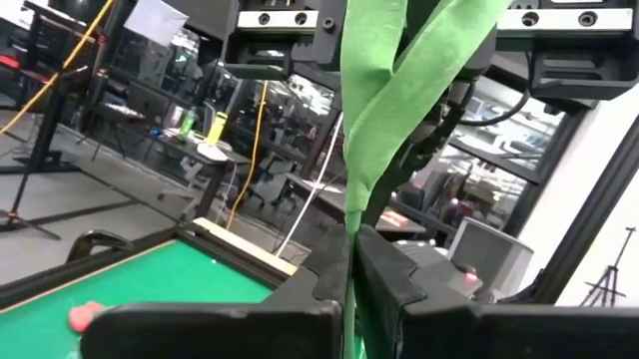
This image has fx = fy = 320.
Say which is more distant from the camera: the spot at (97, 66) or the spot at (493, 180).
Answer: That's the spot at (493, 180).
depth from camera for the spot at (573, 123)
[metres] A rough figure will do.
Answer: It's roughly 3.1 metres from the lens.
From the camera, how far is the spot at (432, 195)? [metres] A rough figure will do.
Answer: It's roughly 3.5 metres from the lens.
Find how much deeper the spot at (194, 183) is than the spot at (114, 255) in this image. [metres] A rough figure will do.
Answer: Estimated 2.4 metres.
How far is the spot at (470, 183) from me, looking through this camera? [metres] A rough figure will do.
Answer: The camera is 3.4 metres from the spot at (470, 183).
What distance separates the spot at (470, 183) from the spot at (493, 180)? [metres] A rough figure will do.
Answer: The distance is about 0.2 metres.
